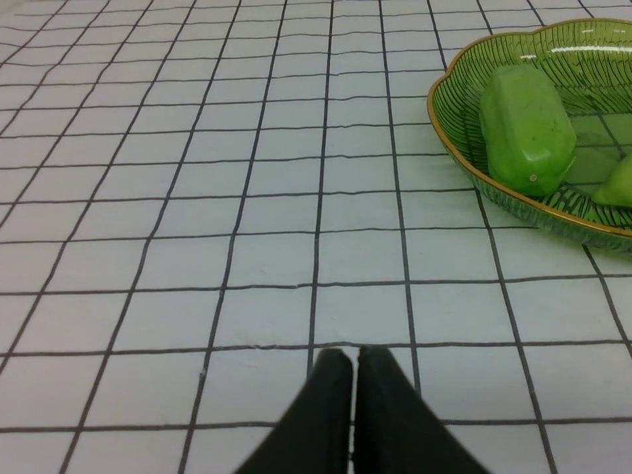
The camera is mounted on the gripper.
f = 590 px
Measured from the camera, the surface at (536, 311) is 27.5 cm away.
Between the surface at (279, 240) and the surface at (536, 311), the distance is 13.7 cm.
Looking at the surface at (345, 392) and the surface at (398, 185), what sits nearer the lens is the surface at (345, 392).
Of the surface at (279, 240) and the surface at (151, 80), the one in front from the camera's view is the surface at (279, 240).
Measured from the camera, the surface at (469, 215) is 33.2 cm away.
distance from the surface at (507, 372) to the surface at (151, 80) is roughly 36.3 cm
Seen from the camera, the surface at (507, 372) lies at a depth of 25.0 cm.
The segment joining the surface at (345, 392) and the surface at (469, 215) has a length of 25.2 cm.
